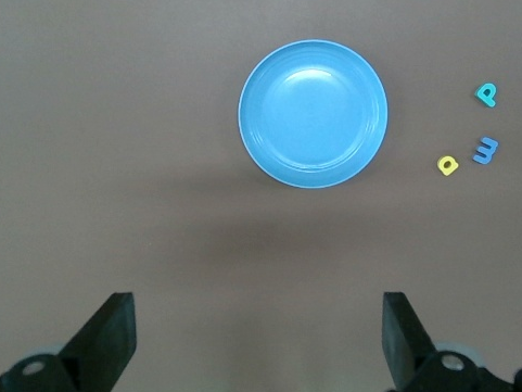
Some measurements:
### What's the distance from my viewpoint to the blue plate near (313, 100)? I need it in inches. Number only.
22.4

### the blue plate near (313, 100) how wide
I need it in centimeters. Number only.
19.5

